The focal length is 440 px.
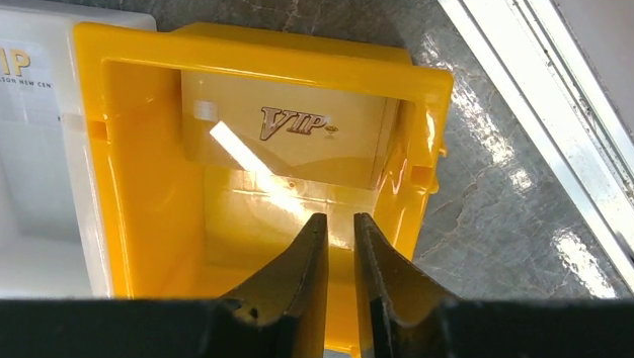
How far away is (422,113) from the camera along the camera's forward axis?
137 millimetres

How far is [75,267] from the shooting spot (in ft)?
0.867

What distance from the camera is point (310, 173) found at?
203 mm

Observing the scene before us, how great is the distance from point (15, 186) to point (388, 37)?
23.3 centimetres

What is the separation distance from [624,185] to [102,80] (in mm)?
251

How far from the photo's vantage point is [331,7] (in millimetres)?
198

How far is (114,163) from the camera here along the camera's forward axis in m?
0.160

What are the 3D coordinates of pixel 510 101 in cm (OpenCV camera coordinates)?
(9.4, -3.8, 20.6)

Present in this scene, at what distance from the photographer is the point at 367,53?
19.2cm

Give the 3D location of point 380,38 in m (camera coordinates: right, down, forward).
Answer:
(0.030, -0.065, 0.201)

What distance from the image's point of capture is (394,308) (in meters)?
0.070

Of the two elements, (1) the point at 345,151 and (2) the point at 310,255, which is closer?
(2) the point at 310,255

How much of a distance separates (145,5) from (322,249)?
163 millimetres

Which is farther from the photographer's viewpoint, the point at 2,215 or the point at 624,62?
the point at 2,215

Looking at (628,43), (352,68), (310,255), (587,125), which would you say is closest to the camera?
(310,255)

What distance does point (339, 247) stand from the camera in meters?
0.259

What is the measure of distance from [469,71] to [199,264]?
0.187m

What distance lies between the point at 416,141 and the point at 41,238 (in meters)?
0.253

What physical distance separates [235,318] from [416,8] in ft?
0.604

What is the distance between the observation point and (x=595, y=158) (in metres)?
0.215

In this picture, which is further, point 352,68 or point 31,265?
point 31,265

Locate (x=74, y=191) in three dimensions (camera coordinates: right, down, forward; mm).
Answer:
(-90, 5, 169)

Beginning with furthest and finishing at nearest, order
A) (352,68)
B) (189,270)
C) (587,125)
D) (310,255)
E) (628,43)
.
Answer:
(189,270) → (587,125) → (628,43) → (352,68) → (310,255)
